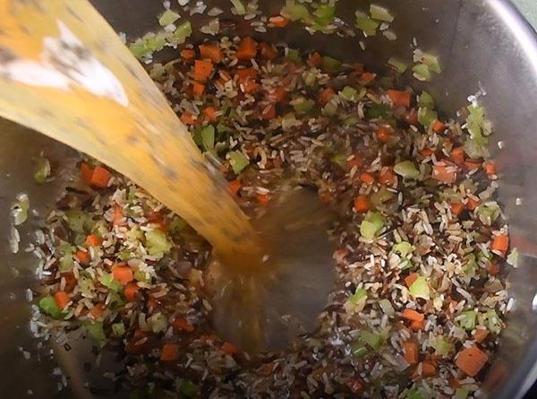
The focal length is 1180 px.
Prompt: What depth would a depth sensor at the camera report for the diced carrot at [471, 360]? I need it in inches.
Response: 20.1

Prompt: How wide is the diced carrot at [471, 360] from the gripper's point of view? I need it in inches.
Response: 0.5

